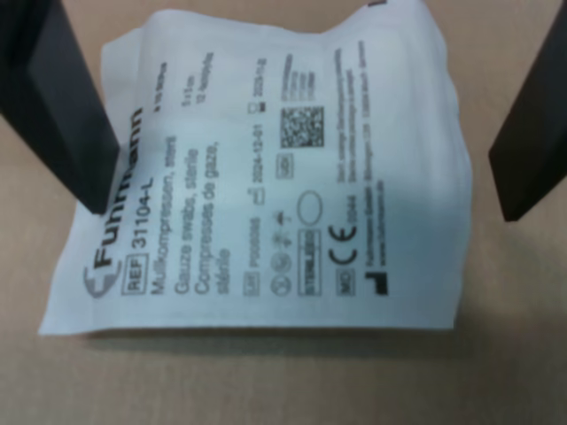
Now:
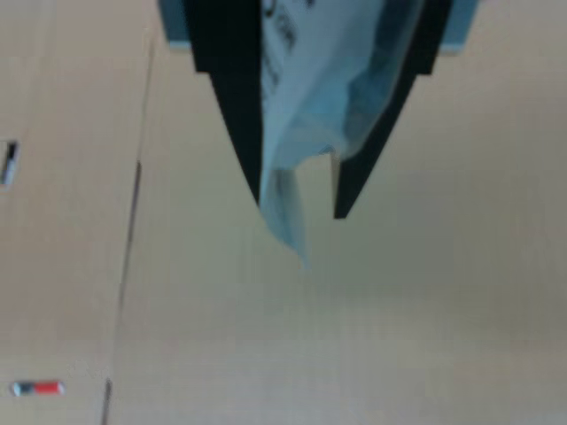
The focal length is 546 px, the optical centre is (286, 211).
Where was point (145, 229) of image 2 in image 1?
out of view
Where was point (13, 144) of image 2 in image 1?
out of view
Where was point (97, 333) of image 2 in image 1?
out of view
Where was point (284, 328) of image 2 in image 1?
out of view
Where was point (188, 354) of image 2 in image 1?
out of view
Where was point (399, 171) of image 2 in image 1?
out of view
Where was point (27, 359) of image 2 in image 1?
out of view
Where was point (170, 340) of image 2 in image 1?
out of view
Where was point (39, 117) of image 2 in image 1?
out of view
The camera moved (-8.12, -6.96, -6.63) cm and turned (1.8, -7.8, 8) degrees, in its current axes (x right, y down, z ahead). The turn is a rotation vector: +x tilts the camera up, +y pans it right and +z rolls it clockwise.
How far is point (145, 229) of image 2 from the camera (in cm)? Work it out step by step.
Match in image 1: out of view, so can't triangulate
Depth by eye ≈ 27.4 cm
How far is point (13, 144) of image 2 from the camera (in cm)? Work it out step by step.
Match in image 1: out of view, so can't triangulate
Depth by eye ≈ 31.8 cm
